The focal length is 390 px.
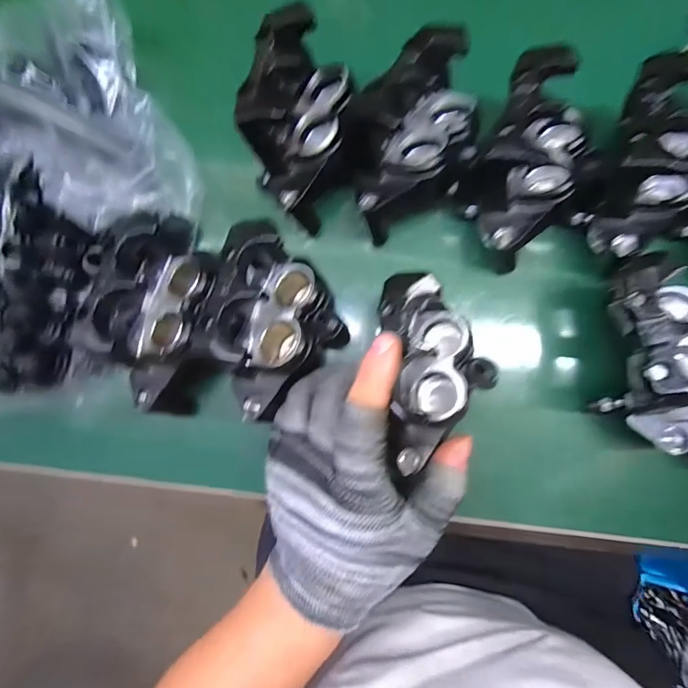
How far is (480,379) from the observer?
0.727 feet

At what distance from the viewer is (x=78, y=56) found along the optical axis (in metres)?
0.233

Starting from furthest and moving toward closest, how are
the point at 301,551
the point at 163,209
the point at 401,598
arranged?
the point at 401,598 → the point at 163,209 → the point at 301,551

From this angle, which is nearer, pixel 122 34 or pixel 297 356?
pixel 297 356

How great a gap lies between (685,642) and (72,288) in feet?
4.266

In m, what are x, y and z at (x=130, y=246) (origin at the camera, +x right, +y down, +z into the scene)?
(-0.118, -0.054, 0.218)

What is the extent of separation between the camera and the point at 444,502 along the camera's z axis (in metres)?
0.215

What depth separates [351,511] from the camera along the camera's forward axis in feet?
0.624

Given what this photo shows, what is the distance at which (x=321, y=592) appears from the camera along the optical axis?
21.3cm

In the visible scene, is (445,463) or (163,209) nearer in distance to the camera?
(445,463)

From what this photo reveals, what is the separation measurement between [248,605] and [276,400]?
0.132 m

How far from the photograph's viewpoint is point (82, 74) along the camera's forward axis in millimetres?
233

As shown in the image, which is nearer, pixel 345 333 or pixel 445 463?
pixel 445 463

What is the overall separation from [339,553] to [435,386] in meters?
0.110

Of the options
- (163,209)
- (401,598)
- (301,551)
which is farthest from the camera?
(401,598)

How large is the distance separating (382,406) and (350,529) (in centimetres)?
6.3

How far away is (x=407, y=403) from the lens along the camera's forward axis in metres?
0.229

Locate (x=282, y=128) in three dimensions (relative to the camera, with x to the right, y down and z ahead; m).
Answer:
(-0.038, -0.131, 0.240)

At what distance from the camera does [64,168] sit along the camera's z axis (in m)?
0.223

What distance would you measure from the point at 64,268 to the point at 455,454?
0.842 feet

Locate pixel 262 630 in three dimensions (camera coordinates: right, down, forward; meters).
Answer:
(-0.048, 0.168, 0.232)

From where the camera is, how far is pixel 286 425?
21.9 centimetres

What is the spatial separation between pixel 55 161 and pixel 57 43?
8.5cm
